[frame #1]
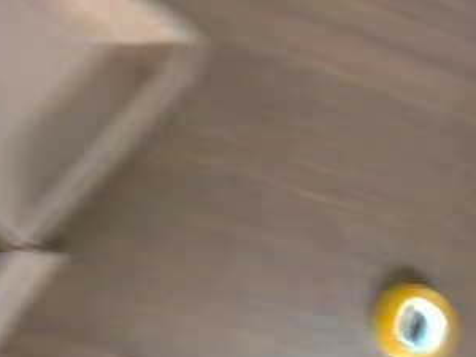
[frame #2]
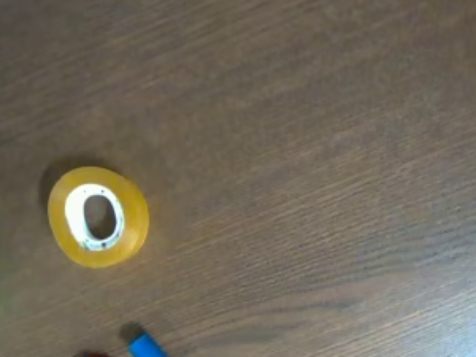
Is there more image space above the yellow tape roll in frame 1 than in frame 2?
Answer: Yes.
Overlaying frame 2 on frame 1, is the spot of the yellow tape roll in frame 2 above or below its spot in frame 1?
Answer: Above.
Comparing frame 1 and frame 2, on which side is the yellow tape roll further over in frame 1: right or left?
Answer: Right.
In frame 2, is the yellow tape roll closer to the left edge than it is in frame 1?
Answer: Yes.
